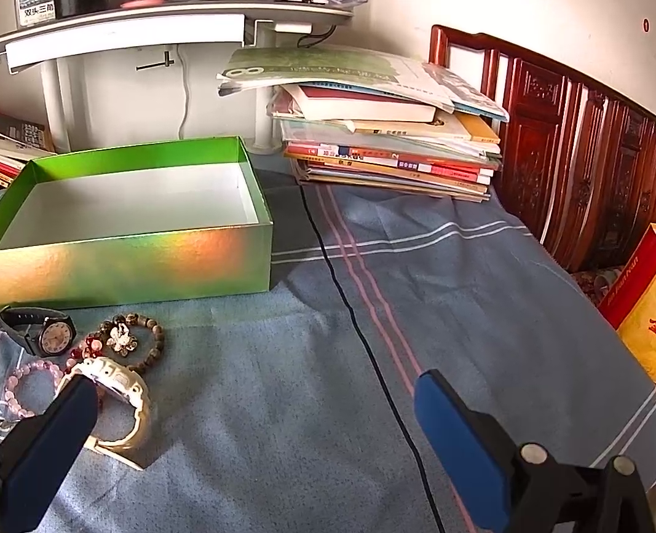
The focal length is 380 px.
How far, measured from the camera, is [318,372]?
27.4 centimetres

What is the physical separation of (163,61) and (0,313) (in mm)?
480

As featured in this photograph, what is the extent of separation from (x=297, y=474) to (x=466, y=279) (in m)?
0.267

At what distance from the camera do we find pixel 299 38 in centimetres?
50.6

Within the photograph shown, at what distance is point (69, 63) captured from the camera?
0.456 meters

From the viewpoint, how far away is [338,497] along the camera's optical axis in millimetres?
199

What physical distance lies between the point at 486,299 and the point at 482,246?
0.099 m

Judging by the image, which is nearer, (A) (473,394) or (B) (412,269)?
(A) (473,394)

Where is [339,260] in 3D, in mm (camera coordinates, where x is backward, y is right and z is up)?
(-384, 11, 6)

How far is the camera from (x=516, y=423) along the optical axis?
25.6cm

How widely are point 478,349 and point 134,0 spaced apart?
1.682ft

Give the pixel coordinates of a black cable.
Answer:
[355,323]

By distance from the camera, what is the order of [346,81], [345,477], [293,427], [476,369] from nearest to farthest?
[345,477] < [293,427] < [476,369] < [346,81]

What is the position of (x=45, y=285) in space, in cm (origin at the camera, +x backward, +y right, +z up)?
(-25.0, -23.2, -1.6)

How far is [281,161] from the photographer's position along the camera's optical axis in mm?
572

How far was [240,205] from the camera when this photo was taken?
0.437m

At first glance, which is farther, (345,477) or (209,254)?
(209,254)

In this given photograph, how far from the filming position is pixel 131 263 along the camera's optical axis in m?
0.268
